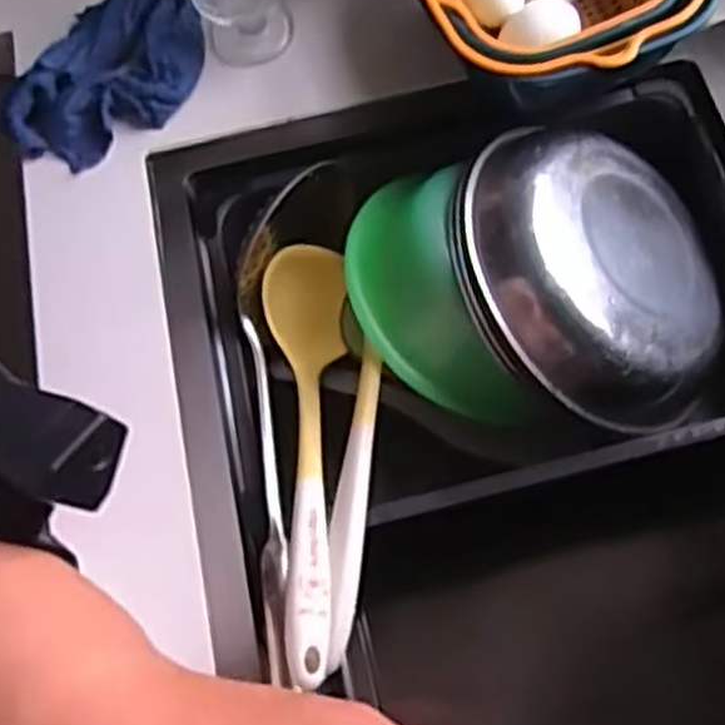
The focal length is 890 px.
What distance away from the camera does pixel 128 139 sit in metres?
0.613

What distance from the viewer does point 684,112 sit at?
59.2 centimetres

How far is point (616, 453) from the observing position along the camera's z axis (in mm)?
519

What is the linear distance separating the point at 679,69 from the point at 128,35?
15.03 inches

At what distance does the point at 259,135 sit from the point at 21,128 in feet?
0.519

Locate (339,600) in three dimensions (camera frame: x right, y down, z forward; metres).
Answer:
(-0.011, 0.124, 0.477)

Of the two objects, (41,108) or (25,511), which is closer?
(25,511)

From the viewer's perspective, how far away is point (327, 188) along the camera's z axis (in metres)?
0.613

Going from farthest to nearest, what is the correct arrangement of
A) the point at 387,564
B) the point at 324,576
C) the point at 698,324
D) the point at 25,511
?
the point at 387,564 > the point at 698,324 > the point at 324,576 > the point at 25,511

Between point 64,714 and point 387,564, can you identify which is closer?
point 64,714

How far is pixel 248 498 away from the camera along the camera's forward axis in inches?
20.86

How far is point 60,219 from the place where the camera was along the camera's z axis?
0.621 metres

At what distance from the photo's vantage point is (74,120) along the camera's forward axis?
60.9 cm

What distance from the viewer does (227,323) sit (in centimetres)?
58.7

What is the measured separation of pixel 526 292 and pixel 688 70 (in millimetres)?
211

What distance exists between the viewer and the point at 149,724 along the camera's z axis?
0.787 feet

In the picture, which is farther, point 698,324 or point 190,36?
point 190,36

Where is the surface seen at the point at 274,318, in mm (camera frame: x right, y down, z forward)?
(-60, -31, 628)

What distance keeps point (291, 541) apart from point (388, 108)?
0.299 m

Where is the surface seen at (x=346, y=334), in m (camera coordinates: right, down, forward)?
(-0.010, -0.019, 0.606)

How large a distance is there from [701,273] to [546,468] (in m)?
0.168

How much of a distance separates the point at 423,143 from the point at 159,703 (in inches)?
17.83

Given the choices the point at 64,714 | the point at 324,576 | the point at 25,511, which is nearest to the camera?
the point at 64,714
